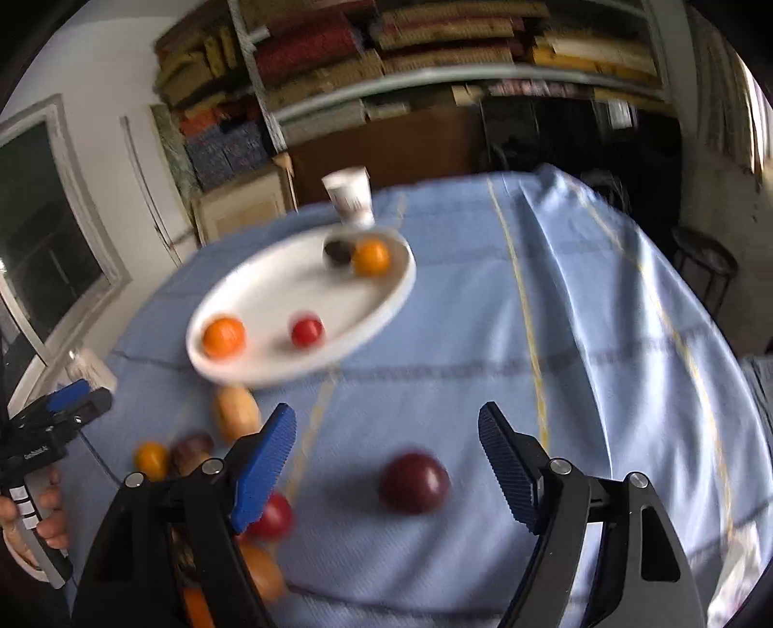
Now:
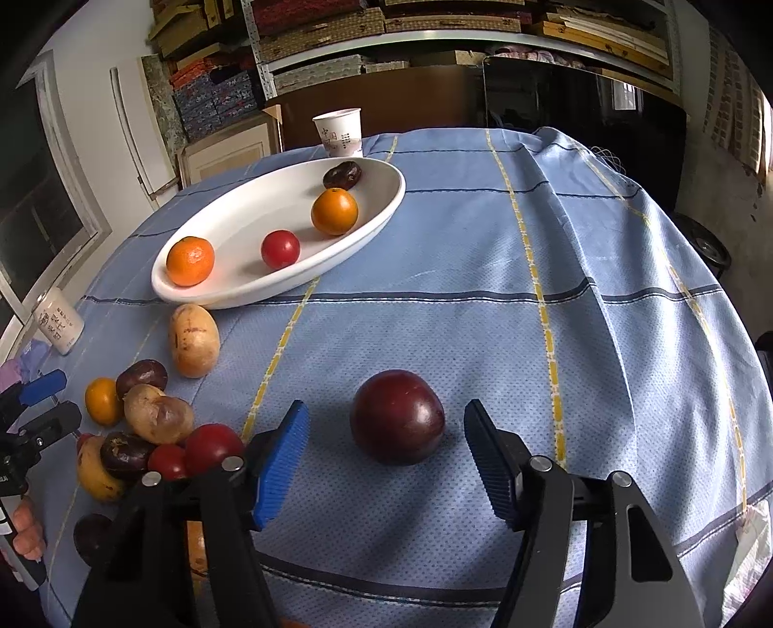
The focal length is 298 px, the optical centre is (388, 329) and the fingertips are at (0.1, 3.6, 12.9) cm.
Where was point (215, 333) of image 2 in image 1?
[256, 411]
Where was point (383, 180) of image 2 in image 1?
[394, 254]
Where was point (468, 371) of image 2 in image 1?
[470, 441]
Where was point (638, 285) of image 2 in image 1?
[628, 337]
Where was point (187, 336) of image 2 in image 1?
[232, 413]
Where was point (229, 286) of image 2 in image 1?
[264, 366]
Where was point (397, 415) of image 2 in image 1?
[413, 478]
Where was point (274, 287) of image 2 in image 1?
[304, 367]
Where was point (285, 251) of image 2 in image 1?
[311, 334]
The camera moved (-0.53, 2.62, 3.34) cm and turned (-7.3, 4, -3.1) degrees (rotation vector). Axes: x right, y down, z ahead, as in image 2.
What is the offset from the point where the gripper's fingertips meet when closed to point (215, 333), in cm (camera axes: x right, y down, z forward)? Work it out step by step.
In image 1: (256, 411)
Lens distortion: too large to triangulate
Depth by eye ≈ 16.2 cm
Right of the camera ≈ -10.7 cm
Down from the camera ≈ 0.2 cm
From the fingertips = (right, down, depth) - fingertips = (-10.7, 0.2, 16.2) - (0.1, 3.6, 12.9) = (-10.8, -3.4, 3.3) cm
Between the fingers? no
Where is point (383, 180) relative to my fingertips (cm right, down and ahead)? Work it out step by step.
In image 1: (394, 254)
Lens distortion: too large to triangulate
Depth by eye ≈ 26.8 cm
Right of the camera ≈ -0.5 cm
Down from the camera ≈ -14.7 cm
From the fingertips = (right, down, depth) - fingertips = (-0.5, -14.7, 26.8) - (0.1, 3.6, 12.9) = (-0.6, -18.3, 13.9) cm
Between the fingers? no
